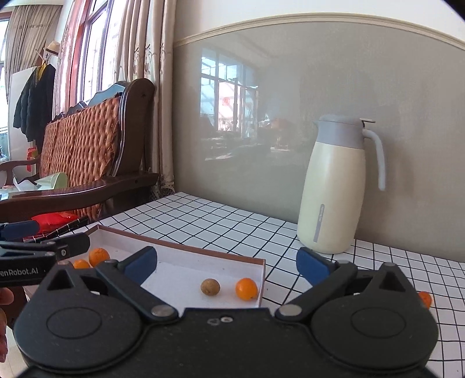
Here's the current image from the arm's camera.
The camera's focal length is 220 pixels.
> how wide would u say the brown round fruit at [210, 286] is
about 0.028 meters
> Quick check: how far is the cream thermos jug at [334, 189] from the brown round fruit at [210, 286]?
about 0.273 meters
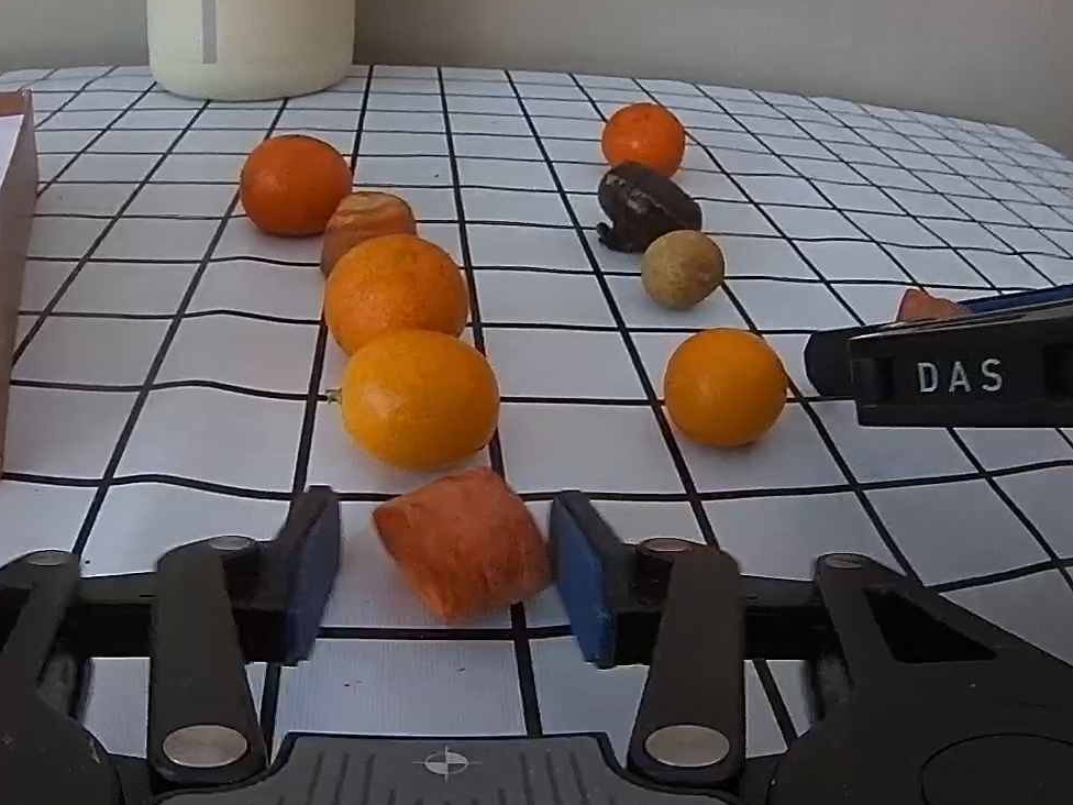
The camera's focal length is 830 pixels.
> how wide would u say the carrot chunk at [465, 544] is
about 0.027 meters
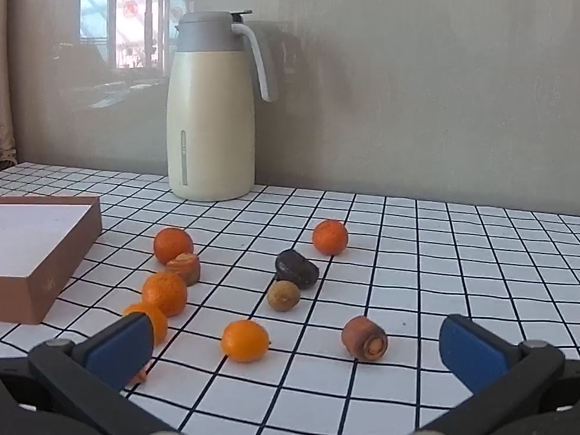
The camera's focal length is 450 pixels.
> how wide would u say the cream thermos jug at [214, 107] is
about 0.127 meters
